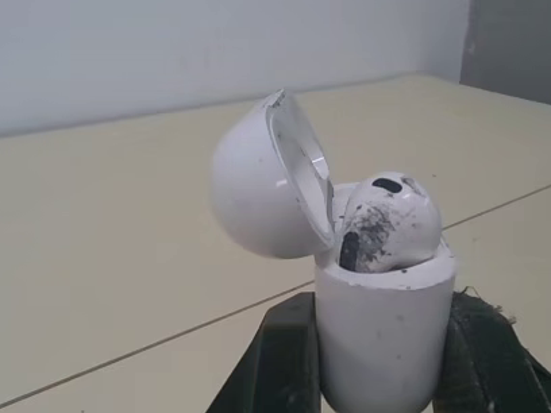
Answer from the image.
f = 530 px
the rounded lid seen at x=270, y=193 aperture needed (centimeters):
1.7
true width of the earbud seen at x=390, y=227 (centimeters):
1.3
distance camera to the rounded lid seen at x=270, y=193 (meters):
0.066
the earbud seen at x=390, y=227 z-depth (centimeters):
7.1
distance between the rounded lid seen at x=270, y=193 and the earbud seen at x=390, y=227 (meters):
0.017
